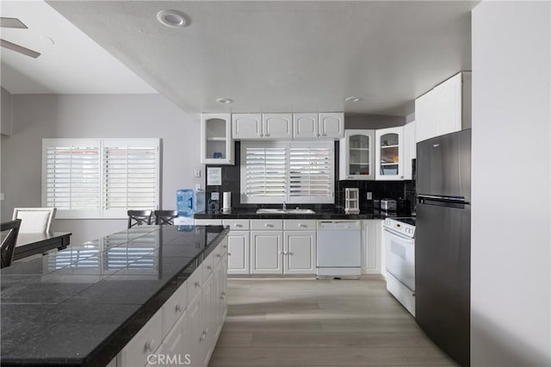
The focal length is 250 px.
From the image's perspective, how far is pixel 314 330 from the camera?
2.20 m

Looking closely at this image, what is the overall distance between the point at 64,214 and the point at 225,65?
373 cm

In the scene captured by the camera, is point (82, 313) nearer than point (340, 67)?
Yes

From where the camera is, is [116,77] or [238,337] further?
[116,77]

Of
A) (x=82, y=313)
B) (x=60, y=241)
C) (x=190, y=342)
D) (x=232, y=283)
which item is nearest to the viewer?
(x=82, y=313)

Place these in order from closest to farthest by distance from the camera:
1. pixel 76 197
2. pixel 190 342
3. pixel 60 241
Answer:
1. pixel 190 342
2. pixel 60 241
3. pixel 76 197

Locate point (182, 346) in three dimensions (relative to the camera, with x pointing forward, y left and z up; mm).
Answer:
(1170, 438, -765)

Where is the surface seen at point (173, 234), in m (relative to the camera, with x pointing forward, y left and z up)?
(1.89, 0.77, -0.39)

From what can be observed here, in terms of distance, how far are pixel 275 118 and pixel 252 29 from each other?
1954 millimetres

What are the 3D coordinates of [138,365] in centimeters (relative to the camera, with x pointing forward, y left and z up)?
(80, 44, -58)

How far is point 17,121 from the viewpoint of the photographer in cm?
396

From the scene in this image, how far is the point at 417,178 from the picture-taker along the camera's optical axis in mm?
2229

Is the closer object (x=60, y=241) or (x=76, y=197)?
(x=60, y=241)

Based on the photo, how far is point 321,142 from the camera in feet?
12.9

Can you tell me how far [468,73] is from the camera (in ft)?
7.16

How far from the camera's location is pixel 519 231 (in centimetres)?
112

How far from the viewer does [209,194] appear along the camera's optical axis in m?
3.97

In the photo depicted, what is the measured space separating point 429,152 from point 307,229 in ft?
5.80

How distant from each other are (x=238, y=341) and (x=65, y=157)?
4.02 meters

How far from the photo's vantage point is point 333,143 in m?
3.94

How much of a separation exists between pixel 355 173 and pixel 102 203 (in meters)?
3.99

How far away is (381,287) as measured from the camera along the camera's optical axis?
3102 mm

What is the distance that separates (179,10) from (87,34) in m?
0.79
